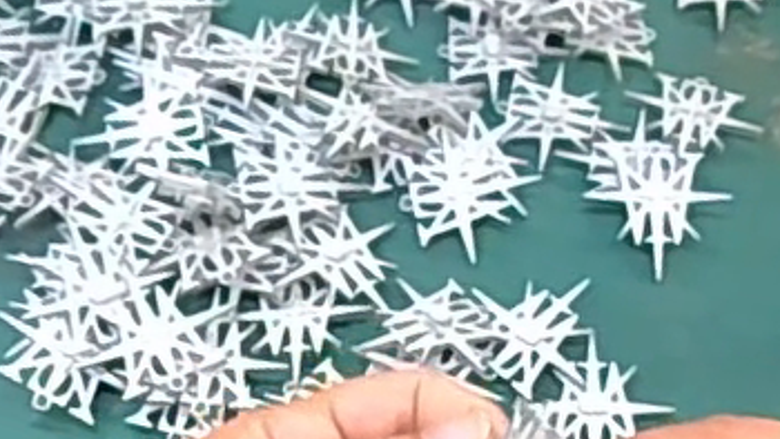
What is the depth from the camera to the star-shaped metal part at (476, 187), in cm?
37.6
